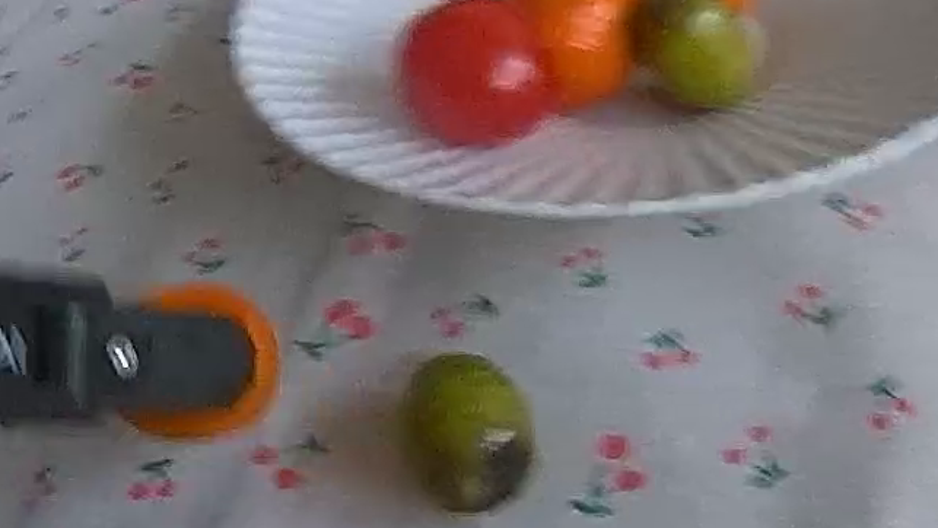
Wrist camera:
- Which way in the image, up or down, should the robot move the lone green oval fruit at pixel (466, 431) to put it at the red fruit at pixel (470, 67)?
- Up
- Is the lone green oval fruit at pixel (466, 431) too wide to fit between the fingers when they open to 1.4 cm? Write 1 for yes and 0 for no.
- 1
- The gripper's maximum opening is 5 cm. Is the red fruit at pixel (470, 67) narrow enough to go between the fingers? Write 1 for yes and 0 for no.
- 1
